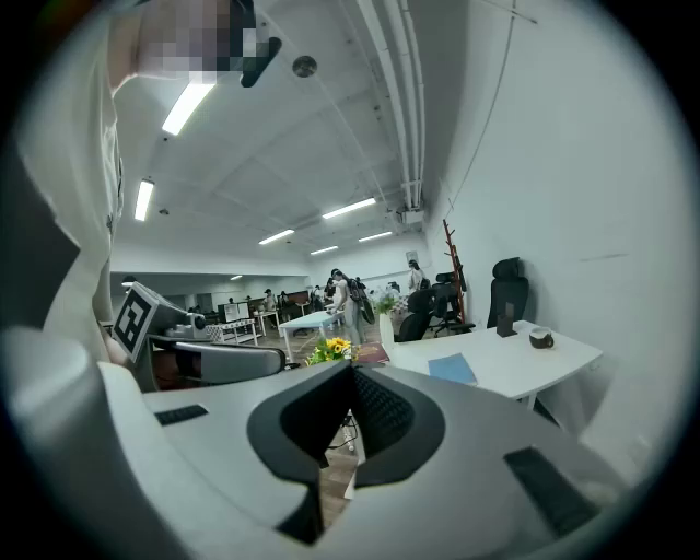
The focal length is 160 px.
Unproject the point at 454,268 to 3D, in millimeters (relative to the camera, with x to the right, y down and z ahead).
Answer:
(1119, -80, 1641)

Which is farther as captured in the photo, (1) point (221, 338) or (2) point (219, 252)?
(2) point (219, 252)

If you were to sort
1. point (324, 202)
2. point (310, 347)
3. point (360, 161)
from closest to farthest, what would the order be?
point (360, 161) < point (310, 347) < point (324, 202)

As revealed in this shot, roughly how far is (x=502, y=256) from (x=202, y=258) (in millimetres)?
5730

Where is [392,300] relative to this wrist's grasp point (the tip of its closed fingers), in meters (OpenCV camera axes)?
(0.225, 0.081, 0.778)

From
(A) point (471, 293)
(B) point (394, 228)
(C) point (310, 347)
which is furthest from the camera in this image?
(B) point (394, 228)

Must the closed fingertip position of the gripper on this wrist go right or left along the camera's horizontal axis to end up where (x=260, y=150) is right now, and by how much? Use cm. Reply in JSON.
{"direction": "left", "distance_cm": 155.5}

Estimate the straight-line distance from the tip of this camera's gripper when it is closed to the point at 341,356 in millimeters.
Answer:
629

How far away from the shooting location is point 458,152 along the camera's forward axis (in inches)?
55.44

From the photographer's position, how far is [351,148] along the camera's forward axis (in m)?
2.57

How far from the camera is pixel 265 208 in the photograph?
3807 mm

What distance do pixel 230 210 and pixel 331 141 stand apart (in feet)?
9.95

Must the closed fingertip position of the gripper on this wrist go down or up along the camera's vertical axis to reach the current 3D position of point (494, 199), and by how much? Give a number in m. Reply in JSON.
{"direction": "up", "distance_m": 0.711}

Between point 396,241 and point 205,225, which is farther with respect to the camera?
point 396,241

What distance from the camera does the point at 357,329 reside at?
9.832ft

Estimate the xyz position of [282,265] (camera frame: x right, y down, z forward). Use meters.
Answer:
(-2.425, -0.369, 5.509)

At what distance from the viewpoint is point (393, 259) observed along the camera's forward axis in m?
5.21

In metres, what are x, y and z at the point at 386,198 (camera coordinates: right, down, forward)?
(0.952, -2.139, 4.277)

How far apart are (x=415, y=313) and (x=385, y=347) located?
268 millimetres

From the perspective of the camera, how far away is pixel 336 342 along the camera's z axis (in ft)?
2.28

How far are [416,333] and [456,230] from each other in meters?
2.15

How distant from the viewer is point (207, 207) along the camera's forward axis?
3.07 m

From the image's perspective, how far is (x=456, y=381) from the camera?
441 millimetres

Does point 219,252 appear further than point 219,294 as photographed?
No

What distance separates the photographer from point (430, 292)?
982 mm

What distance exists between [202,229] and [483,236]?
5.83 m

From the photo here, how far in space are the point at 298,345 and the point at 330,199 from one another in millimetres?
3722
